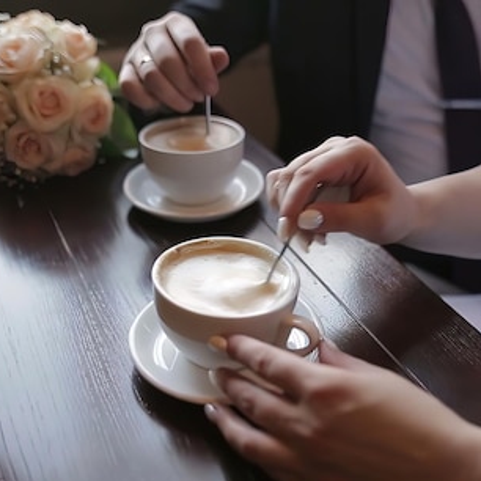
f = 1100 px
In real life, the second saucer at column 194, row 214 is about 14.1 cm long.
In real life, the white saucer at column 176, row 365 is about 14.9 cm long.
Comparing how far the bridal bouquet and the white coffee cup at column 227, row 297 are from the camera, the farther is the bridal bouquet.
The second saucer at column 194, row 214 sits 111.1 cm from the camera.
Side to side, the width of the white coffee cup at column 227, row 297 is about 10.9 cm.
